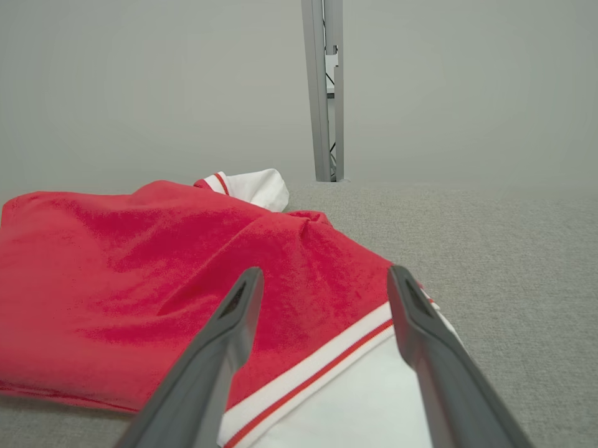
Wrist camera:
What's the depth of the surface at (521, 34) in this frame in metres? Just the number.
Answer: 0.520
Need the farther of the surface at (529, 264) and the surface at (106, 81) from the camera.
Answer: surface at (106, 81)
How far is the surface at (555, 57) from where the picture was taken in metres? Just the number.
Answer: 0.524
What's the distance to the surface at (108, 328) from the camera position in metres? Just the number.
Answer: 0.191
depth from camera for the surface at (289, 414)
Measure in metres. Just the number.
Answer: 0.144
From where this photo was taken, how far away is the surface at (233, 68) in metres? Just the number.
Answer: 0.638
